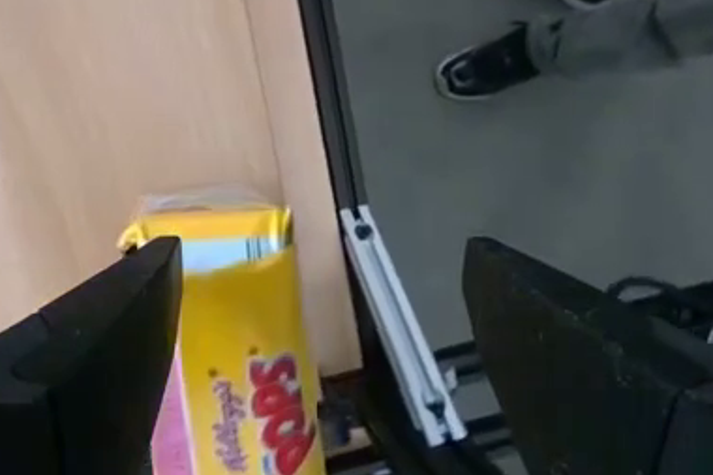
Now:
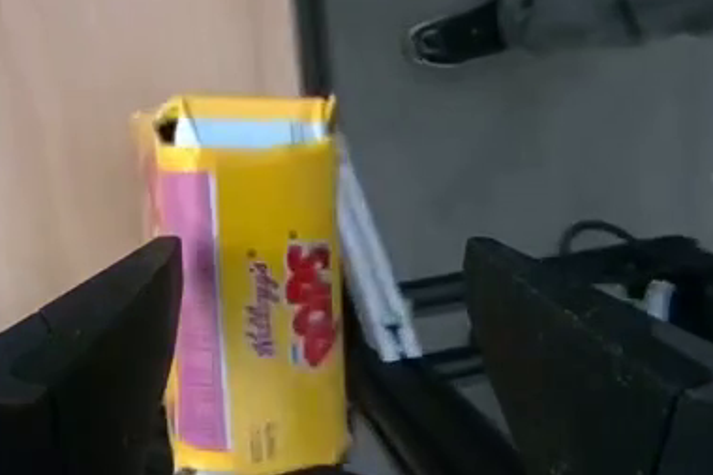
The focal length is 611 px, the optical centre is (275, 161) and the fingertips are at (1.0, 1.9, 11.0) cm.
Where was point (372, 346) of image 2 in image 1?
[417, 426]
